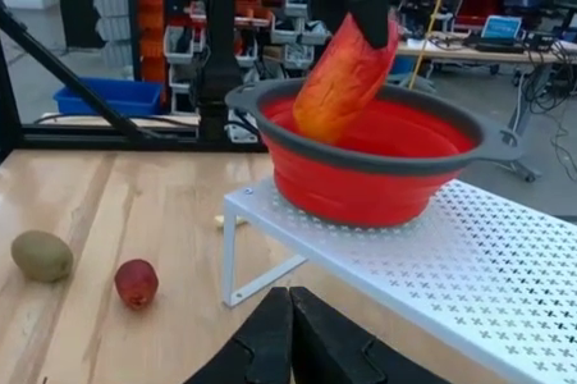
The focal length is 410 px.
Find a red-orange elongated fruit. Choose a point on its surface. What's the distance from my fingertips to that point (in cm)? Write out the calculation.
Where the fingertips would meet: at (286, 302), depth: about 10.9 cm
Red-orange elongated fruit: at (348, 76), depth: about 32.4 cm
Ahead = object depth - fingertip depth = 32.4 - 10.9 = 21.5 cm
Right of the fingertips: about 7.0 cm
Down from the fingertips: about -14.1 cm
Total distance = sqrt(ahead^2 + right^2 + down^2) = sqrt(21.5^2 + 7.0^2 + (-14.1)^2) = 26.6 cm
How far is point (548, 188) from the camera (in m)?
2.613
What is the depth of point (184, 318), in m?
0.437
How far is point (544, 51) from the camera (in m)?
2.300
